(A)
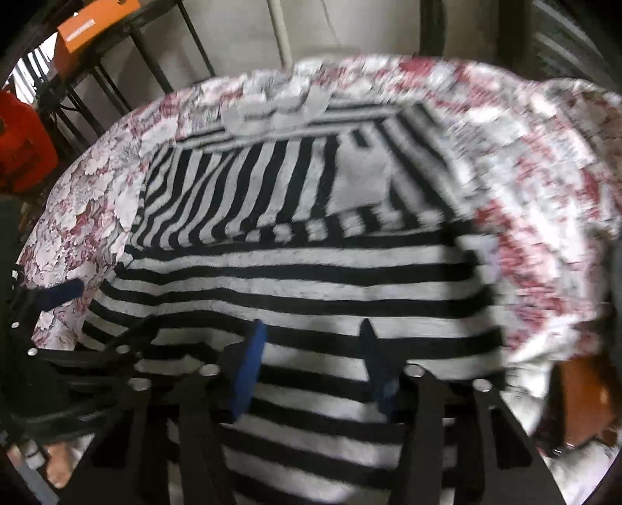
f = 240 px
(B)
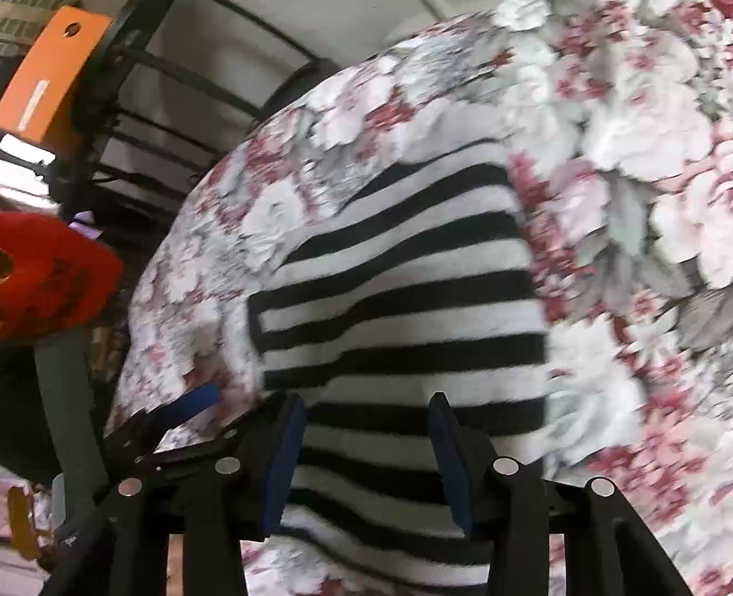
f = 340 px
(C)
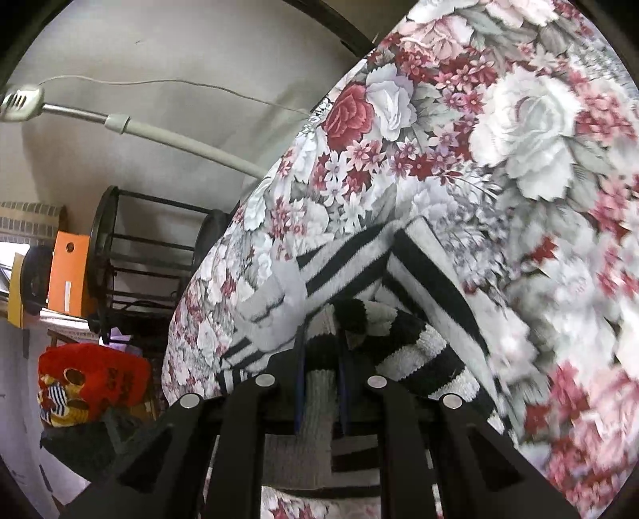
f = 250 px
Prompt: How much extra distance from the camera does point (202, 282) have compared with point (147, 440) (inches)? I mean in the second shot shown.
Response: ~9 inches.

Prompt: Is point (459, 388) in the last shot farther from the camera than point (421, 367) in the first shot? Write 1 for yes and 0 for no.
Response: 1

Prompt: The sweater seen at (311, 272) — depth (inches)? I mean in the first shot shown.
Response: ~7 inches.

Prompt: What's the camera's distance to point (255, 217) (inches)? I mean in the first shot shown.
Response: ~8 inches.

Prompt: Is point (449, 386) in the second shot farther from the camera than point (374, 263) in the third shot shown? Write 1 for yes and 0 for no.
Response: 0

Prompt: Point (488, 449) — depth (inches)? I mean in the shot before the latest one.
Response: ~3 inches.

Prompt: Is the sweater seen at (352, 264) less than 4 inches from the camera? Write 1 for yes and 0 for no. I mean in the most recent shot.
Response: 0

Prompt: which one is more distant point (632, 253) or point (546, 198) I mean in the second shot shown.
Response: Point (546, 198).

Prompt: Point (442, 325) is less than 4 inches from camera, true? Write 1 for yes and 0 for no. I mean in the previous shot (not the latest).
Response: 0

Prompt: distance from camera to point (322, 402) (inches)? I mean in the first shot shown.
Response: ~5 inches.

